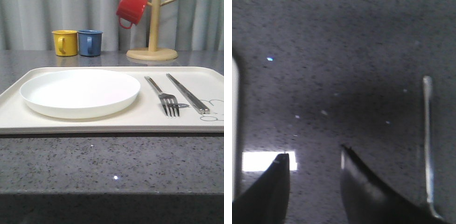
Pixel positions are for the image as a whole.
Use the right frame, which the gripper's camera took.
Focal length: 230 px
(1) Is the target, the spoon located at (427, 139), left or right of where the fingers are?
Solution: right
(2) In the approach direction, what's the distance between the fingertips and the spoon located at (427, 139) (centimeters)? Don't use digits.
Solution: twelve centimetres
